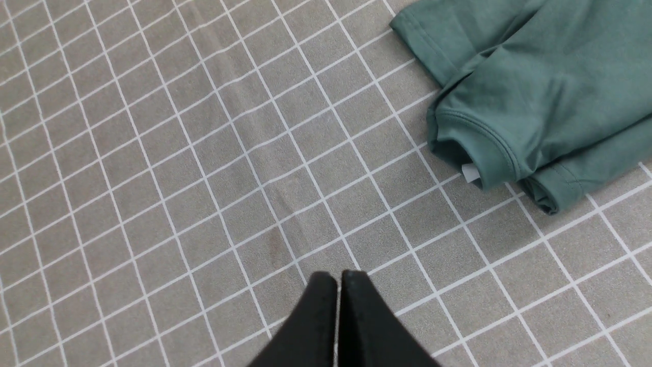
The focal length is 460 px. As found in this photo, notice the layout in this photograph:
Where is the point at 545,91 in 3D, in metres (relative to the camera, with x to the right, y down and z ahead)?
(0.179, -0.081, 0.381)

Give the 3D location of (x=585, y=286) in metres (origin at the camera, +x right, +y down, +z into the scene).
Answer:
(0.197, 0.075, 0.355)

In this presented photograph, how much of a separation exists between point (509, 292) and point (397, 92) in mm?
201

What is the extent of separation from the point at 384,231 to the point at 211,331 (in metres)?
0.177

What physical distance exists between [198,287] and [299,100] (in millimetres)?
200

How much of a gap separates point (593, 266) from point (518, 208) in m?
0.069

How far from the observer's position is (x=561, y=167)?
34.4cm

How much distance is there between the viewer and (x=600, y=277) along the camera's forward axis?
1.162 feet

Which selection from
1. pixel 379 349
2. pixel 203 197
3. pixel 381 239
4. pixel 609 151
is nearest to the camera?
pixel 379 349

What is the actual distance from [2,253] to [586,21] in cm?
59.6

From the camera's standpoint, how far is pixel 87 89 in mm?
511

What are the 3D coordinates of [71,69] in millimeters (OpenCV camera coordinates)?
(-290, -136, 523)

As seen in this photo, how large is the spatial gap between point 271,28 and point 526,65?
25.1cm

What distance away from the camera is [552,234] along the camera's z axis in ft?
1.212

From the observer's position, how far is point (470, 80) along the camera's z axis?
38.1 centimetres

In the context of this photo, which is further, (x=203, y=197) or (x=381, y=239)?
(x=203, y=197)

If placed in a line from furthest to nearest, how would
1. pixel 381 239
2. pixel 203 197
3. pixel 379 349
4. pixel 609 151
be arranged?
pixel 203 197 → pixel 381 239 → pixel 609 151 → pixel 379 349

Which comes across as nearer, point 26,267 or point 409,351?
point 409,351

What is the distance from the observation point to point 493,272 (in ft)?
1.220

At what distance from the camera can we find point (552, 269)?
1.191 feet

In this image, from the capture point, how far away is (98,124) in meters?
0.496

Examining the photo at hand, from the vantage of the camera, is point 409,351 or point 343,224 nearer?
point 409,351

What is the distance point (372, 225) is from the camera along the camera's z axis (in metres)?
0.403
